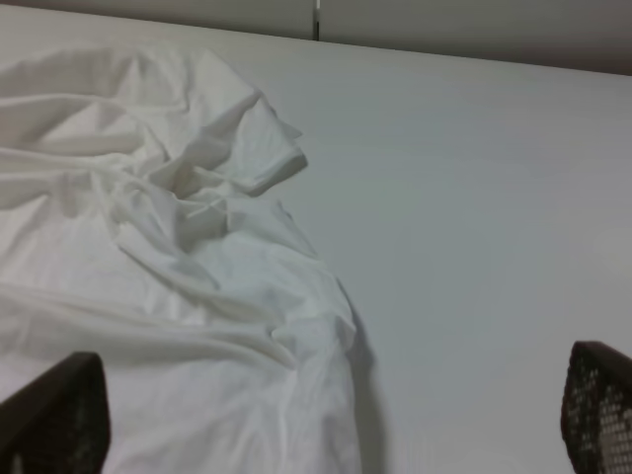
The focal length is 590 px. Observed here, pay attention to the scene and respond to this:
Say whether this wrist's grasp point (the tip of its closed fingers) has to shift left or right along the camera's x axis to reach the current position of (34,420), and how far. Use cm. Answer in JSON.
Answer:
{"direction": "left", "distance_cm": 4.7}

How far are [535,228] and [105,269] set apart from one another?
0.346 meters

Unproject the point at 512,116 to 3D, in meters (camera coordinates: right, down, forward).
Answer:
(0.199, -0.125, 0.602)

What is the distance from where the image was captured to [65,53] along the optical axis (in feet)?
2.035

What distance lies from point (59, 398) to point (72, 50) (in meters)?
0.608

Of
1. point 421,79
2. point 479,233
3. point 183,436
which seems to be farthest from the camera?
point 421,79

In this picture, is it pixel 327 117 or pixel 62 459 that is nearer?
pixel 62 459

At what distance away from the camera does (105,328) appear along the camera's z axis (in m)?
0.406

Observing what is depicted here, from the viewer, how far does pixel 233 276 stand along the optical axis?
45.3 centimetres

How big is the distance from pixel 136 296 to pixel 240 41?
1.192 ft

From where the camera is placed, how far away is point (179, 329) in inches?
16.38

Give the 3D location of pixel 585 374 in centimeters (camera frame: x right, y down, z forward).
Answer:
(5.1, 2.5, 11.2)

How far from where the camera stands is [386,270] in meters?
0.462

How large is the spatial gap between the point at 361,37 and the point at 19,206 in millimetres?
408

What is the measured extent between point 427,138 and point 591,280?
0.656ft

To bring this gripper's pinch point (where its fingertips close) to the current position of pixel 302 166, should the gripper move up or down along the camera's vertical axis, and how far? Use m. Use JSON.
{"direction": "up", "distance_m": 0.098}

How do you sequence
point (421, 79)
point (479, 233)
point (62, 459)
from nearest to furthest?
point (62, 459) < point (479, 233) < point (421, 79)

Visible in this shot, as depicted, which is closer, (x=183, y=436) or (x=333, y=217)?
(x=183, y=436)

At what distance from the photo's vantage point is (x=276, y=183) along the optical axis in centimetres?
52.6

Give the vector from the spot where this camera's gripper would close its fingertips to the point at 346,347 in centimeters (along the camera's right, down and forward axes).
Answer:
(1.7, 3.9, 27.0)

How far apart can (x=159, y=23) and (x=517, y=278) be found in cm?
50.1

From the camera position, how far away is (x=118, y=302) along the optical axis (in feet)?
1.419

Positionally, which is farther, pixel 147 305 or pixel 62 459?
pixel 147 305

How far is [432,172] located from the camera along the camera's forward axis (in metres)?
0.541

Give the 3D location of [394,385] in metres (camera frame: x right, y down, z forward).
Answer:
(0.054, 0.096, 0.396)

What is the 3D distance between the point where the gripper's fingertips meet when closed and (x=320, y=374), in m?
0.241

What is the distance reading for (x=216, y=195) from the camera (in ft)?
1.683
